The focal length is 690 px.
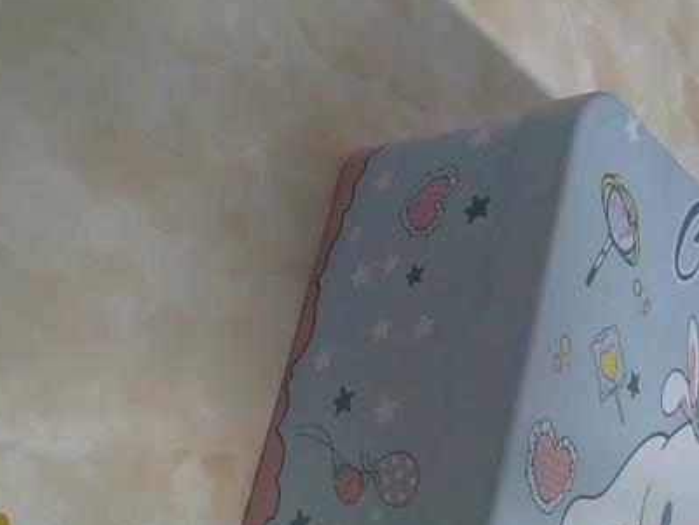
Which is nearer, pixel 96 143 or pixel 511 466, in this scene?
pixel 511 466

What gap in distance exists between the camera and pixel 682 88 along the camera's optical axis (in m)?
0.34

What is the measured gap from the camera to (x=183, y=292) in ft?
0.53

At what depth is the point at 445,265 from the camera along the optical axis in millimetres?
151

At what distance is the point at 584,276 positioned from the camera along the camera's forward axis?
138 millimetres

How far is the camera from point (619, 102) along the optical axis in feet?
0.48

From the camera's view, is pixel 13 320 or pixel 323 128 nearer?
pixel 13 320

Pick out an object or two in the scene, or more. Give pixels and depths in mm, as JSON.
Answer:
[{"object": "tin", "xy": [504, 384], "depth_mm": 127}]

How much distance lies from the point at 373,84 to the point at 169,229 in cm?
7.9

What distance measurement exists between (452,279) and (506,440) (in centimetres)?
3.8

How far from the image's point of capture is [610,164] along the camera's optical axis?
144 millimetres

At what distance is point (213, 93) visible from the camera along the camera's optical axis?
0.553ft

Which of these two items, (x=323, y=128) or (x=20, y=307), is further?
(x=323, y=128)

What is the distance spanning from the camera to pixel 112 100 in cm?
15.2

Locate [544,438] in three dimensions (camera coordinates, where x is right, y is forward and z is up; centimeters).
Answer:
(3.7, 12.9, -3.4)

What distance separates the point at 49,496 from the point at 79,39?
96 mm

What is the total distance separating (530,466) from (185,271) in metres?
0.09

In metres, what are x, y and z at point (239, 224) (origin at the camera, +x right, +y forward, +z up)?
(-0.027, 0.173, 0.009)
